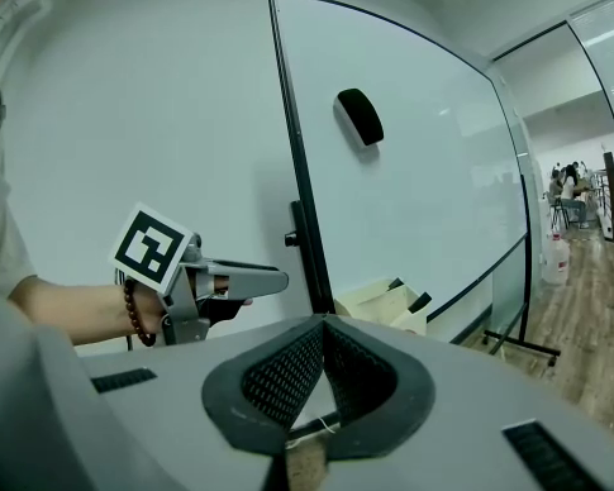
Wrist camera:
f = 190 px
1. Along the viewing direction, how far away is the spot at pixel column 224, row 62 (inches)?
approximately 24.6 inches
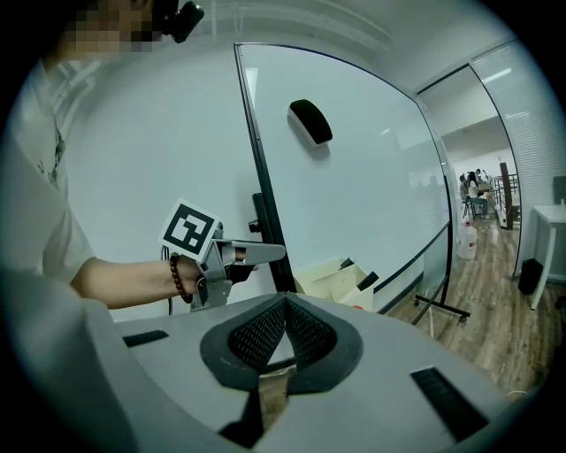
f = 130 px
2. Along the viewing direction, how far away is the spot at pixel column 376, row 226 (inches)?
approximately 13.1 inches
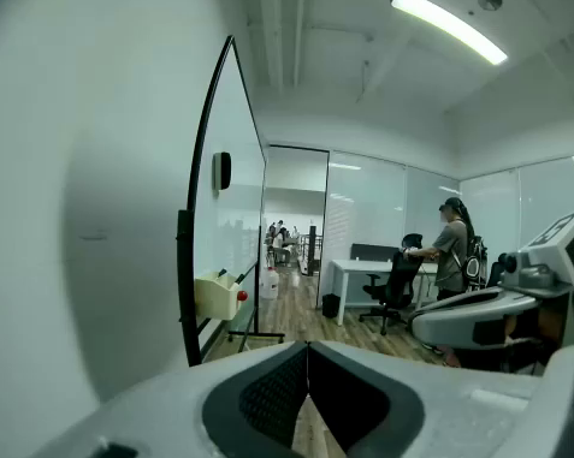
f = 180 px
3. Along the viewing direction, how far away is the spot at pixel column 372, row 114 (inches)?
approximately 99.9 inches
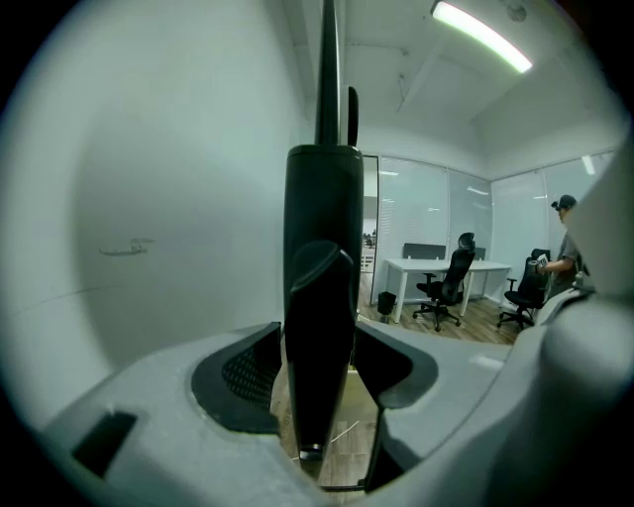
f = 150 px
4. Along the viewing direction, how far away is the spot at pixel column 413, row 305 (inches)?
approximately 83.4 inches
